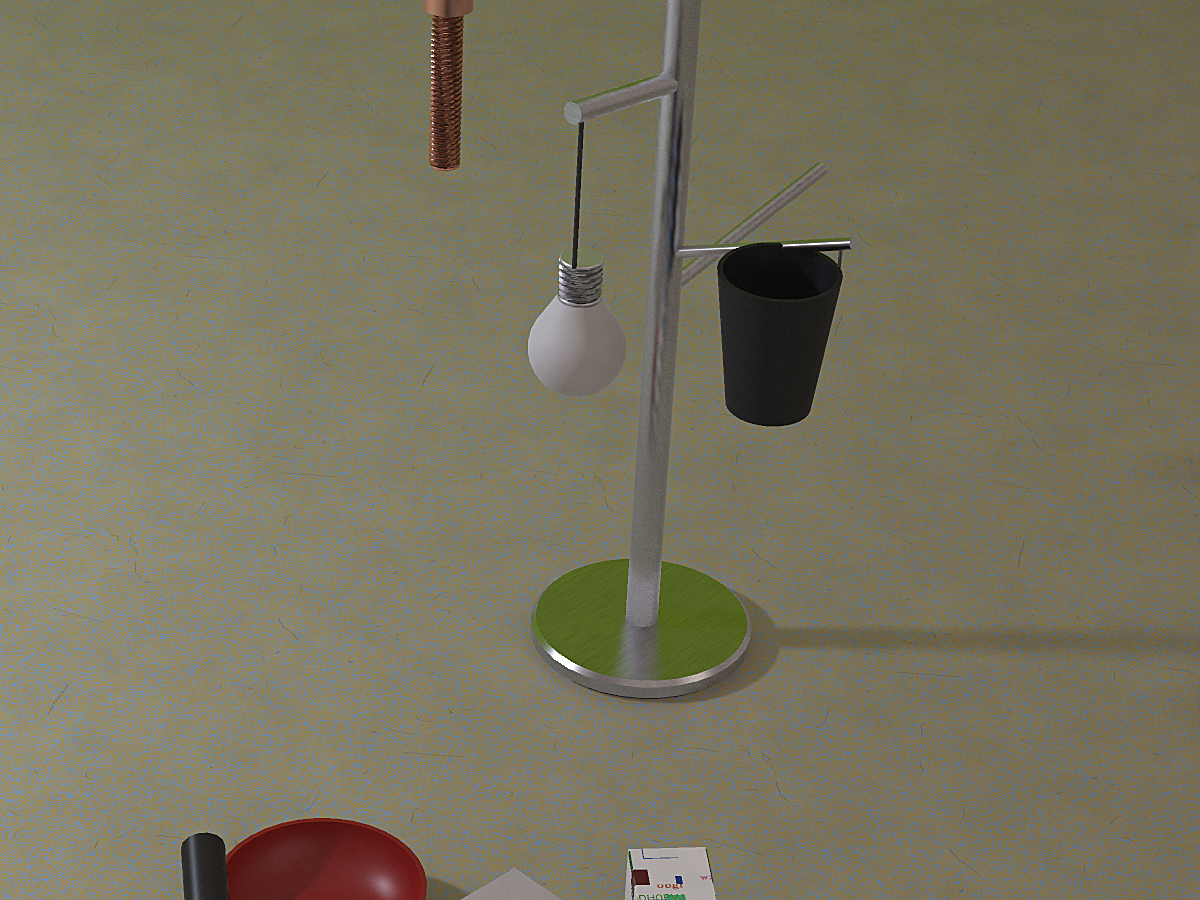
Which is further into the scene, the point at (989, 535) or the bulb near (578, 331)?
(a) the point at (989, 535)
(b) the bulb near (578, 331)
(a) the point at (989, 535)
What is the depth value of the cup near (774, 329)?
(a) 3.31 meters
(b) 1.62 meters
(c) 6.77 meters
(b) 1.62 meters
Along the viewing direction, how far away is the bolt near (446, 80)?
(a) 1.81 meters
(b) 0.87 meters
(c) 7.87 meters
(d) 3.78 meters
(a) 1.81 meters
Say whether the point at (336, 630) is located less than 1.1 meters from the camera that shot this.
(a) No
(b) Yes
(a) No
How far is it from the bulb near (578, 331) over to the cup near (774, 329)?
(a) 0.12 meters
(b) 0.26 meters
(a) 0.12 meters
